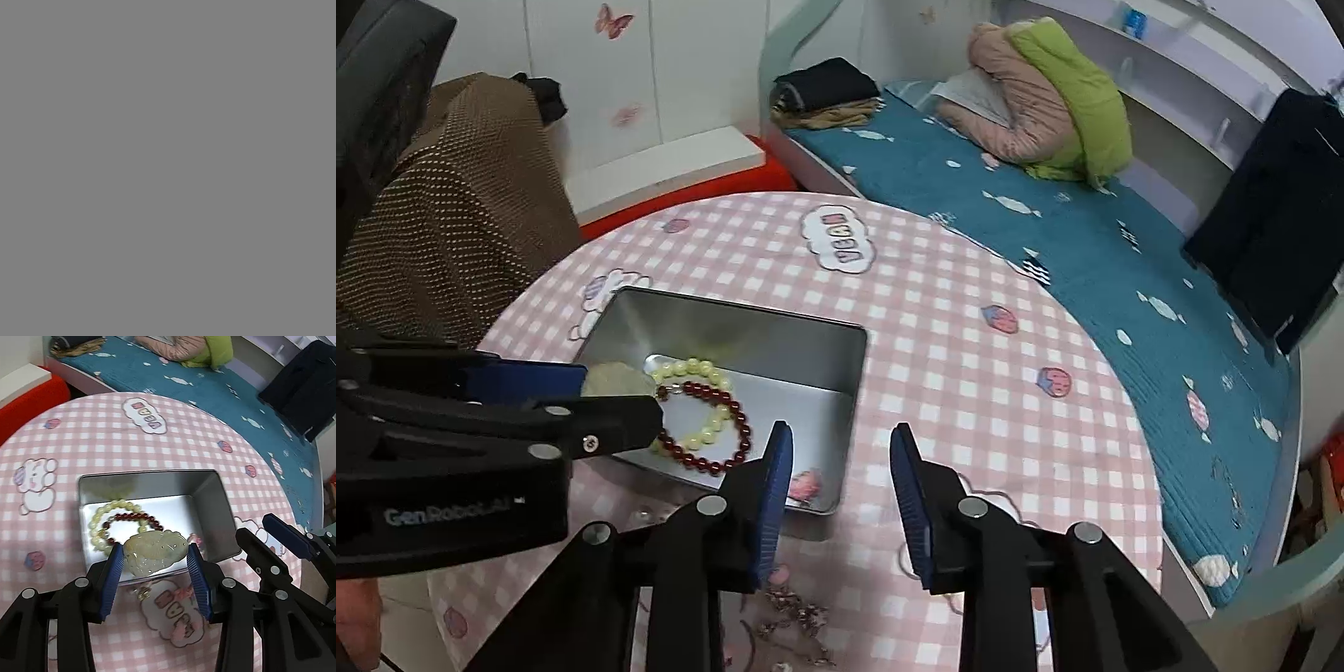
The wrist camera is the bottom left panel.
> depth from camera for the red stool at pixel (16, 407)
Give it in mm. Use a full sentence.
The range from the camera to the red stool at pixel (16, 407) is 658 millimetres.
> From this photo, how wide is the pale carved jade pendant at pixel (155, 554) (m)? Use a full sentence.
To fit around the pale carved jade pendant at pixel (155, 554), the fingers should spread 0.026 metres.
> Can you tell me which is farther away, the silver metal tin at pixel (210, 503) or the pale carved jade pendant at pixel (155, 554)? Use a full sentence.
Of the silver metal tin at pixel (210, 503) and the pale carved jade pendant at pixel (155, 554), the one farther from the camera is the silver metal tin.
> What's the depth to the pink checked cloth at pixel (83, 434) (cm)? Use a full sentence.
The pink checked cloth at pixel (83, 434) lies at roughly 24.3 centimetres from the camera.
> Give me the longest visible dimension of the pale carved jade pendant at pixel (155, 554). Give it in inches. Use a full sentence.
The longest visible dimension of the pale carved jade pendant at pixel (155, 554) is 1.6 inches.
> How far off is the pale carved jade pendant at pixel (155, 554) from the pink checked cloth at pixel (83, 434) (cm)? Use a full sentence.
The 3D distance between the pink checked cloth at pixel (83, 434) and the pale carved jade pendant at pixel (155, 554) comes to 21.3 centimetres.
